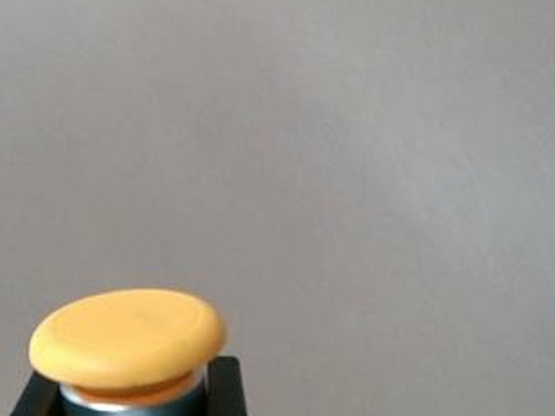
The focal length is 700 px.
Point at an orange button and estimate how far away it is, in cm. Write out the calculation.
Location: (121, 344)
Opposite edges: (29, 346), (222, 346)
Apparent size = 222 − 29 = 193 px
Real size ≈ 3.6 cm
Depth = focal length × real size ÷ apparent size = 700 × 3.6 ÷ 193 = 13.1 cm
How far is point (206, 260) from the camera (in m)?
0.375
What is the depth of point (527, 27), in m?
0.327
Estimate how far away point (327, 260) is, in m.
0.342
